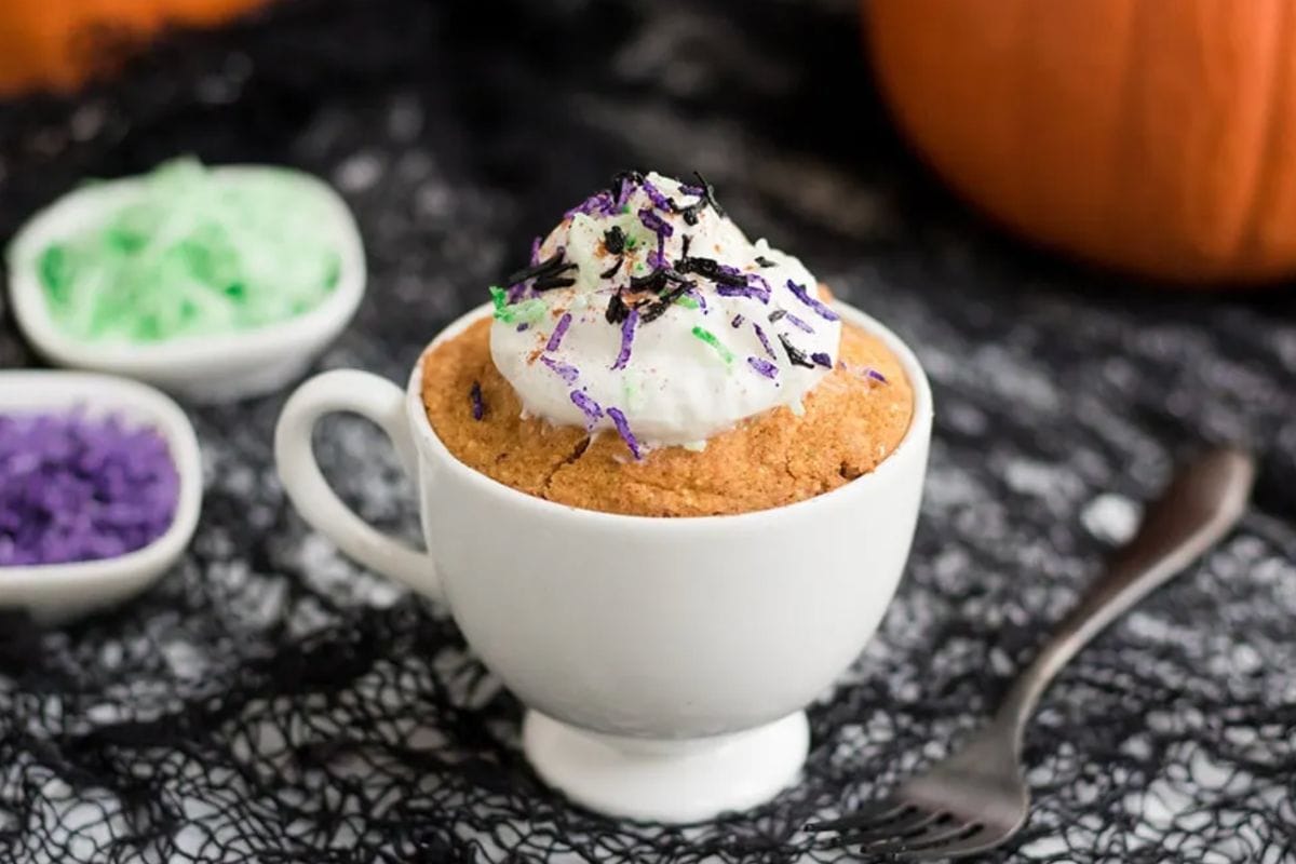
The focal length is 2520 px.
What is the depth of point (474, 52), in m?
0.72
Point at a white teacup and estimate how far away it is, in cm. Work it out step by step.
Location: (637, 603)
Edges: (285, 488), (850, 660)
Size in the image = √((850 - 285)² + (660 - 488)²) = 591 px
Real size ≈ 10.2 cm
Depth = focal length · real size / size in the image = 2520 · 10.2 / 591 = 43.5 cm
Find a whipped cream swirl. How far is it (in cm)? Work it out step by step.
Location: (659, 320)
Edges: (495, 310), (840, 328)
Size in the image = √((840 - 495)² + (328 - 310)²) = 345 px
Real size ≈ 5.9 cm
Depth = focal length · real size / size in the image = 2520 · 5.9 / 345 = 43.1 cm
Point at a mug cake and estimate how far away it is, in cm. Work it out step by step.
Location: (663, 365)
Edges: (430, 350), (913, 393)
Size in the image = √((913 - 430)² + (393 - 350)²) = 485 px
Real size ≈ 8.3 cm
Depth = focal length · real size / size in the image = 2520 · 8.3 / 485 = 43.1 cm
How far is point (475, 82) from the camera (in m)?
0.71
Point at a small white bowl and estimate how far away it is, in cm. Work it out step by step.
Location: (188, 354)
Edges: (9, 289), (349, 318)
Size in the image = √((349 - 9)² + (318 - 289)²) = 341 px
Real size ≈ 7.9 cm
Depth = focal length · real size / size in the image = 2520 · 7.9 / 341 = 58.4 cm
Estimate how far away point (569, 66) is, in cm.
74.2
